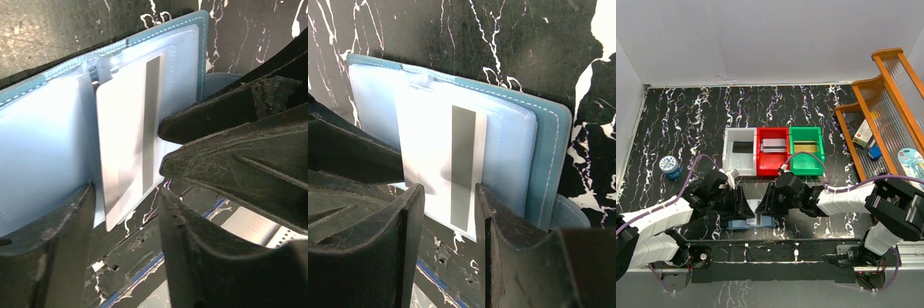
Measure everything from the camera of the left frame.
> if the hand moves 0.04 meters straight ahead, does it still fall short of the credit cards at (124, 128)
No
